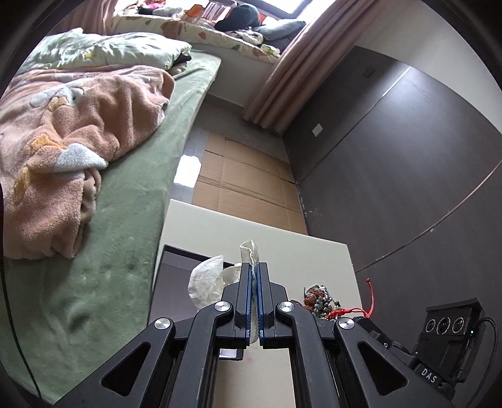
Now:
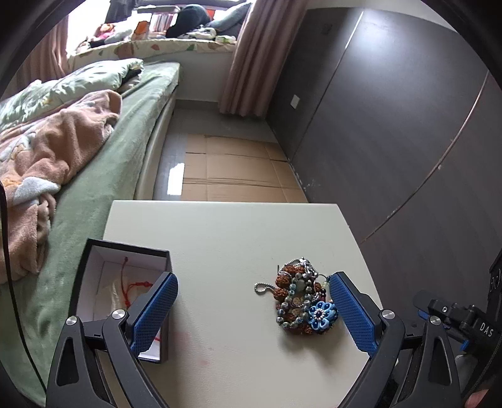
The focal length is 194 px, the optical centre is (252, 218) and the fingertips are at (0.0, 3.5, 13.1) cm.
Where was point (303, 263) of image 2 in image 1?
[323, 289]
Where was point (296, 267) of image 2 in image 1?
[318, 291]
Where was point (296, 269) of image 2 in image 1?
[319, 293]
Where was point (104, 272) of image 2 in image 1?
[159, 273]
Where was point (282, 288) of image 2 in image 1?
[309, 306]
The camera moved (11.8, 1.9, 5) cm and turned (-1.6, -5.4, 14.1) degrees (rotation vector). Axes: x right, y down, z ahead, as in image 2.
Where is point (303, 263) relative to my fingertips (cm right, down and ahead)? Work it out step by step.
Same point in image 1: (323, 289)
Lens distortion: too large to triangulate
Depth by eye ≈ 27.1 cm
Right of the camera ≈ 7.5 cm
Down from the camera ≈ 6.6 cm
Offset = (right, down, depth) - fingertips = (7.5, 6.6, 27.1) - (0.0, 3.5, 13.1) = (7.5, 3.1, 14.0) cm
Between the fingers? no
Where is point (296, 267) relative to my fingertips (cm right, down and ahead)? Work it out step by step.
Same point in image 1: (318, 291)
Lens distortion: too large to triangulate
Depth by eye ≈ 26.4 cm
Right of the camera ≈ 6.2 cm
Down from the camera ≈ 7.0 cm
Offset = (right, down, depth) - fingertips = (6.2, 7.0, 26.4) - (0.0, 3.5, 13.1) = (6.2, 3.5, 13.3) cm
Between the fingers? no
